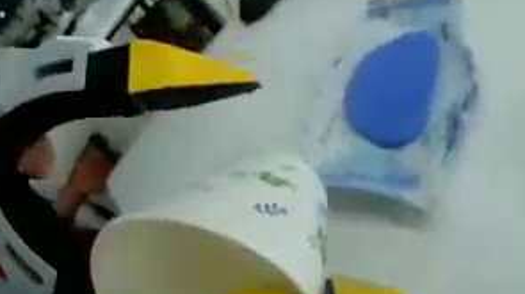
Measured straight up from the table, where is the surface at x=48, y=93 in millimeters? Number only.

192

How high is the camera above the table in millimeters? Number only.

209

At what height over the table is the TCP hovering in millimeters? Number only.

91

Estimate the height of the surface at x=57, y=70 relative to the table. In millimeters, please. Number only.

195

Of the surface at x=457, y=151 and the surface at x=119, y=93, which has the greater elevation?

surface at x=119, y=93

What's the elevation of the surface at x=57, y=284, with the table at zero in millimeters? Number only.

154

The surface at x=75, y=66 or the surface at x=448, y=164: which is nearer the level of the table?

surface at x=448, y=164

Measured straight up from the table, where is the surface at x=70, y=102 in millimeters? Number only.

183

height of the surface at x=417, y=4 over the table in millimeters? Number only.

18

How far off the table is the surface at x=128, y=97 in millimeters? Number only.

170

